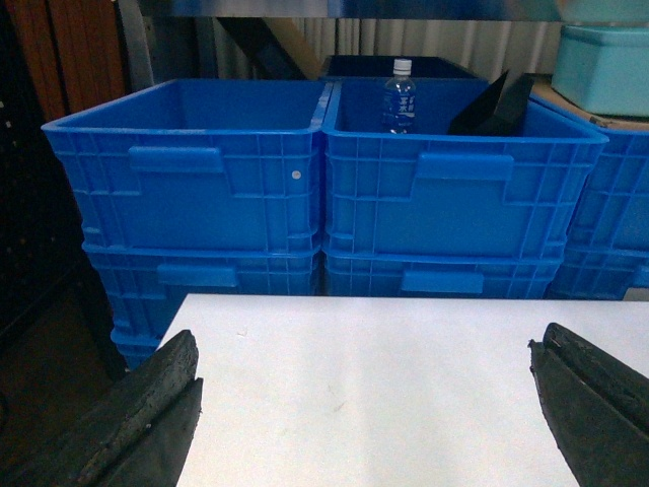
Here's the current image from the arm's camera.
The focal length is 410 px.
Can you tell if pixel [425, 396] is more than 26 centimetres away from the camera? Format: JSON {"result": true}
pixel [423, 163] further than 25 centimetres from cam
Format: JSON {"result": true}
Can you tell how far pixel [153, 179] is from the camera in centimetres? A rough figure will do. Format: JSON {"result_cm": 47}
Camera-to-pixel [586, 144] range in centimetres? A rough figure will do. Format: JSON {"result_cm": 44}
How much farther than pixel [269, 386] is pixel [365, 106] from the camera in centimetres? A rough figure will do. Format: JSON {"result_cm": 40}
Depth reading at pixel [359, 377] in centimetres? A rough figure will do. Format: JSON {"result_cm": 42}
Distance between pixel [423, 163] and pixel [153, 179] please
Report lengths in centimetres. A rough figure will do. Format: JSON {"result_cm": 31}
